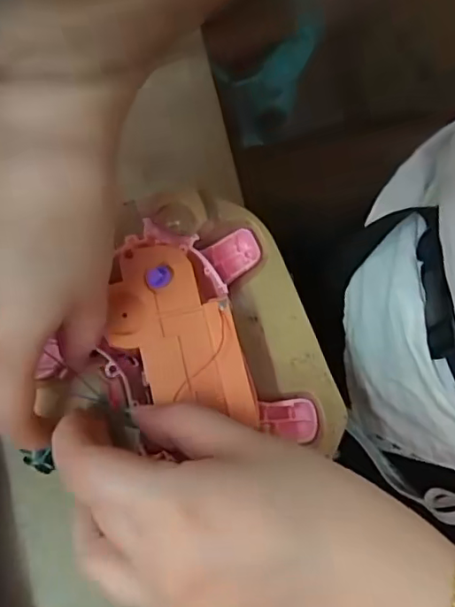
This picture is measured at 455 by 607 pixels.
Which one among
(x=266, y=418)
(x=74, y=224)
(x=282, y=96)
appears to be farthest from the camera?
(x=282, y=96)

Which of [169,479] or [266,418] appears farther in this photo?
[266,418]

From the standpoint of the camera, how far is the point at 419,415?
329 millimetres

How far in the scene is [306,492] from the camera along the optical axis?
0.609 feet

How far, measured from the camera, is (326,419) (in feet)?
0.900

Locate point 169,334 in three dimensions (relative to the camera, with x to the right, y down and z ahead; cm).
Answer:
(-2.7, 1.3, 24.5)

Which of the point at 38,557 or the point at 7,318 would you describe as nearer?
the point at 7,318

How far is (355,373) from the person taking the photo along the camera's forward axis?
1.182ft

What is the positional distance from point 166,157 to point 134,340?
15.9cm

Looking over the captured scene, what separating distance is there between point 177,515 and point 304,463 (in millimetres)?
50

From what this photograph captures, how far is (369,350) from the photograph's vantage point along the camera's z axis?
34.6 centimetres

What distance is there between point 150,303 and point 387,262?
16.7 cm

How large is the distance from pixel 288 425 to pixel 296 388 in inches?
0.76

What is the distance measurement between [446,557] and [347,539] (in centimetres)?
3.6

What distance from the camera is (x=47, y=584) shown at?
0.264 metres

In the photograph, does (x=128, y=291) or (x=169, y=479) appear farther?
(x=128, y=291)

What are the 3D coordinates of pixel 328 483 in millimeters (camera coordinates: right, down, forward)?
(33, 61, 192)

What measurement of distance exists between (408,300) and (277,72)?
1.499ft

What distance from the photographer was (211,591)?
6.73 inches

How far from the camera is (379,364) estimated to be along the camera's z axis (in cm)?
34.0

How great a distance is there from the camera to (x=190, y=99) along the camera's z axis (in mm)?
345

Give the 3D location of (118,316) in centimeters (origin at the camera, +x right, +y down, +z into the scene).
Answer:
(-5.2, 0.6, 24.9)

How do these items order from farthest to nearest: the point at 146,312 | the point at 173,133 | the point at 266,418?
the point at 173,133, the point at 266,418, the point at 146,312
